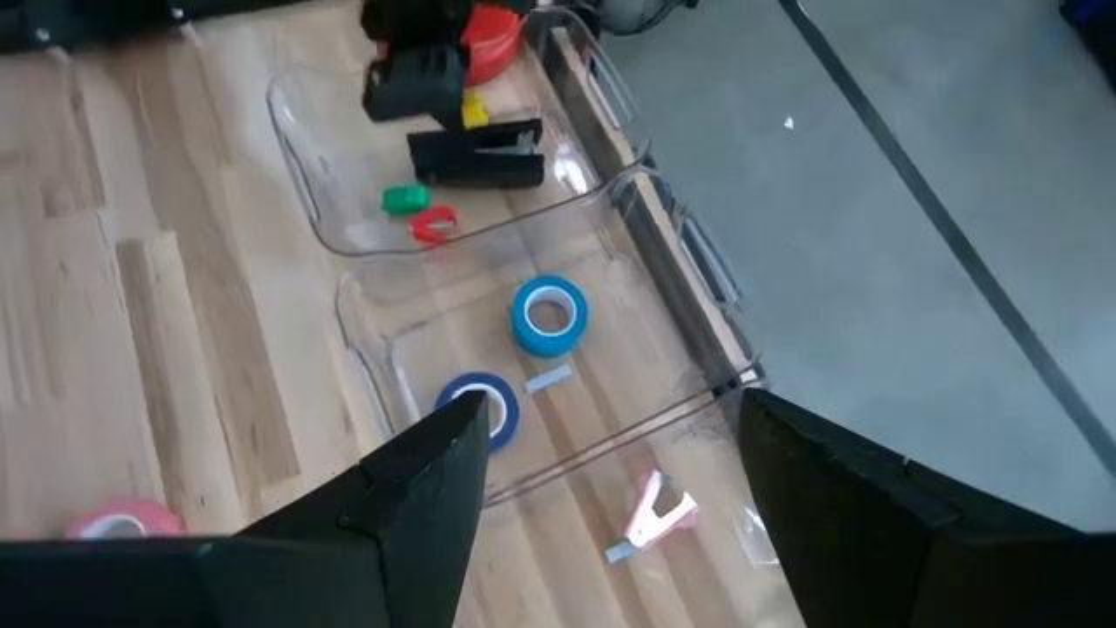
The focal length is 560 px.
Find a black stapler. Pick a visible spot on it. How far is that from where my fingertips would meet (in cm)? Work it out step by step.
Where the fingertips would meet: at (623, 410), depth ≈ 10.9 cm
Black stapler: at (480, 157), depth ≈ 49.2 cm
Ahead = object depth - fingertip depth = 49.2 - 10.9 = 38.3 cm
Right of the fingertips ≈ -8.8 cm
Down from the fingertips ≈ -15.5 cm
Total distance = √(ahead² + right² + down²) = √(38.3² + (-8.8)² + (-15.5)²) = 42.2 cm
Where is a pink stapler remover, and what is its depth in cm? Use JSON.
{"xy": [654, 511], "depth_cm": 43.3}
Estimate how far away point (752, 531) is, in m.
0.44
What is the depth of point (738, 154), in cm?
169.5
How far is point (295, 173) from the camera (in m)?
0.50
